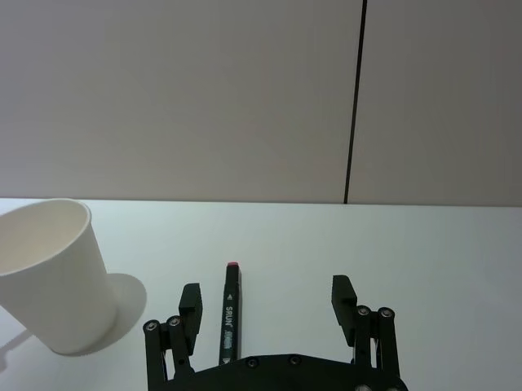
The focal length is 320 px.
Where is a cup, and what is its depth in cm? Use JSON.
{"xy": [55, 289], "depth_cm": 22.4}
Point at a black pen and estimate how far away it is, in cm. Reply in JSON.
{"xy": [231, 321], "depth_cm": 27.7}
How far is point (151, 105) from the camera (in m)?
0.387
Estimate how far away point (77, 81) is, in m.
0.380
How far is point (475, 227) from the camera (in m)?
0.385
